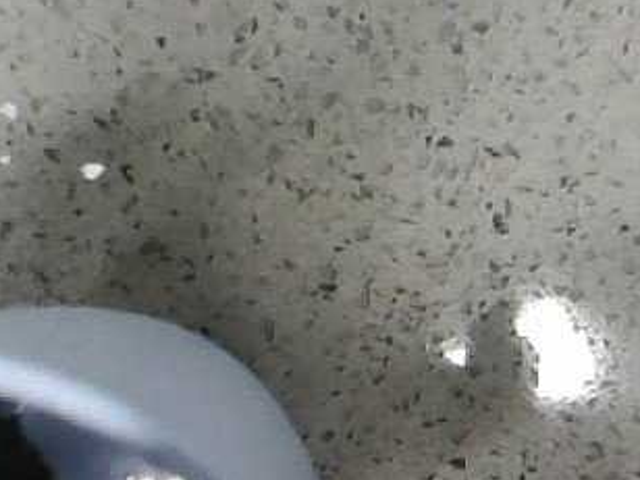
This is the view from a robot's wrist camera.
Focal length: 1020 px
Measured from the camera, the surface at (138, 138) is 184 millimetres away.
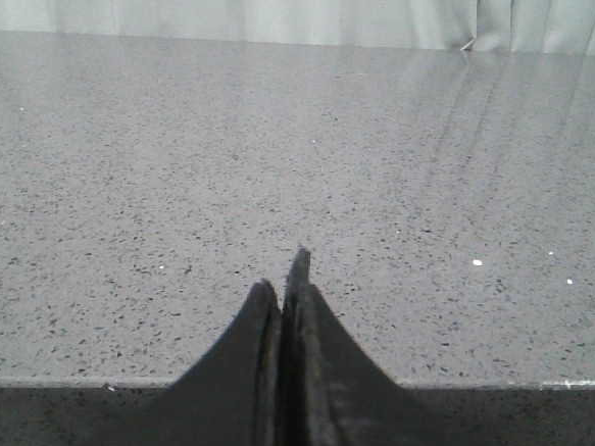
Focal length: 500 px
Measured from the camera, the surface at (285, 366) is 107 millimetres away.
